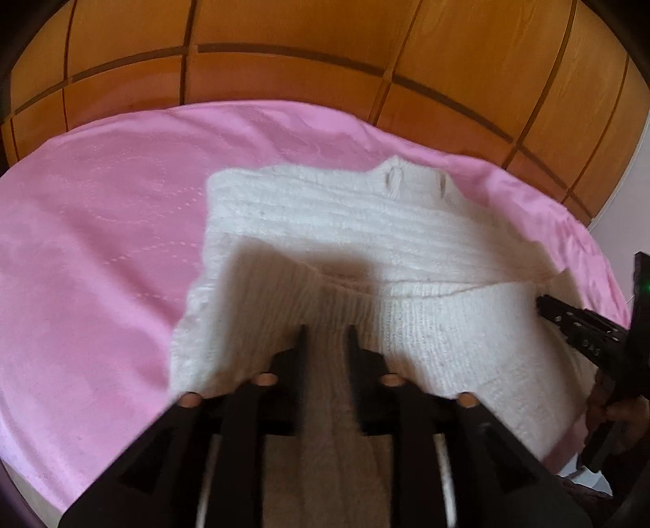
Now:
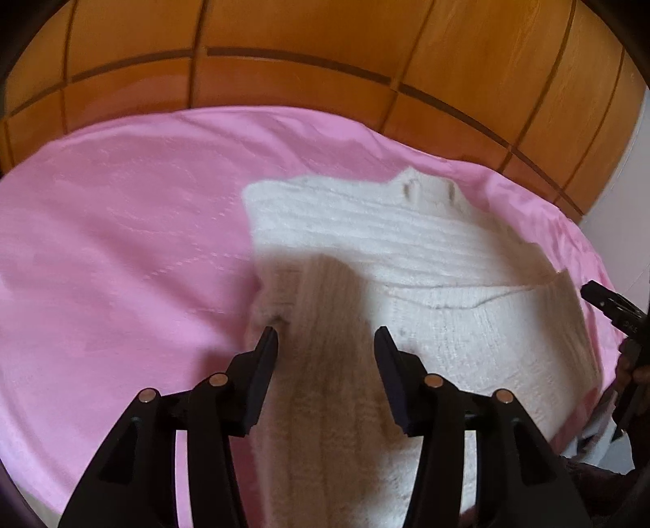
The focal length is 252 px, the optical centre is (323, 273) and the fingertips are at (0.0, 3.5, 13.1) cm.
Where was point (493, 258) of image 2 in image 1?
[483, 253]
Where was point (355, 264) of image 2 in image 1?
[299, 253]
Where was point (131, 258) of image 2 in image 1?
[99, 246]
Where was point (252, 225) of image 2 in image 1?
[208, 214]
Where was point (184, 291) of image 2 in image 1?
[137, 277]
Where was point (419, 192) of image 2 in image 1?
[401, 180]
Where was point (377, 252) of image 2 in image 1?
[334, 240]
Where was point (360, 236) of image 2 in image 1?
[318, 224]
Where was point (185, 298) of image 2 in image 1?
[136, 284]
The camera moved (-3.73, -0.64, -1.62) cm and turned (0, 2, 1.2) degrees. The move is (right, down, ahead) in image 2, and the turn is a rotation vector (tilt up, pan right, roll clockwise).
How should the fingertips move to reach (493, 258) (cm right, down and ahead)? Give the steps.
In image 1: (483, 253)
Lens distortion: too large to triangulate
Estimated depth: about 22.9 cm
Right of the camera: about 18.7 cm
Down from the camera: about -1.7 cm
Offset = (right, down, depth) - fingertips = (18.7, -1.7, 22.9) - (0.0, 3.5, 13.1) = (18.7, -5.2, 9.8) cm
Between the fingers? no
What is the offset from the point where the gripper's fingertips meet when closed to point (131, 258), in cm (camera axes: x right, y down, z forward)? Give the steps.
In image 1: (99, 246)
Lens distortion: too large to triangulate
Estimated depth: about 14.1 cm
Right of the camera: about -13.7 cm
Down from the camera: about -1.1 cm
Offset = (right, down, depth) - fingertips = (-13.7, -1.1, 14.1) - (0.0, 3.5, 13.1) = (-13.7, -4.6, 1.0) cm
Between the fingers? no
